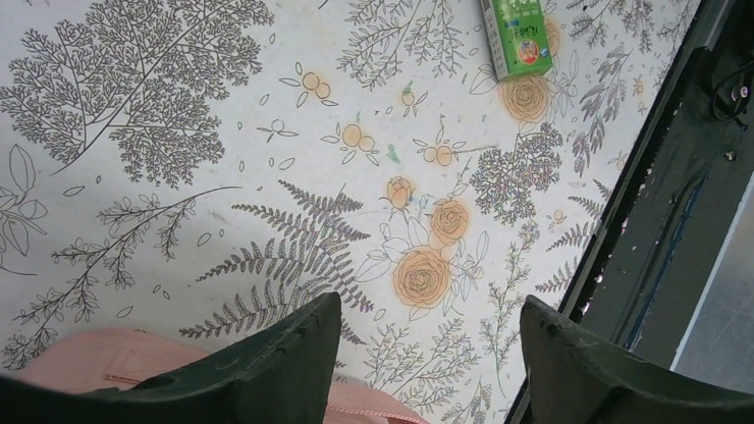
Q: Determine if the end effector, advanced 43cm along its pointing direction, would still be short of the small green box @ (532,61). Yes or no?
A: no
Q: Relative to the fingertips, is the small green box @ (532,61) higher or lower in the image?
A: higher
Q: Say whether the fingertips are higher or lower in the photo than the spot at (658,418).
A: higher
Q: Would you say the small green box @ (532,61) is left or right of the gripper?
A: right
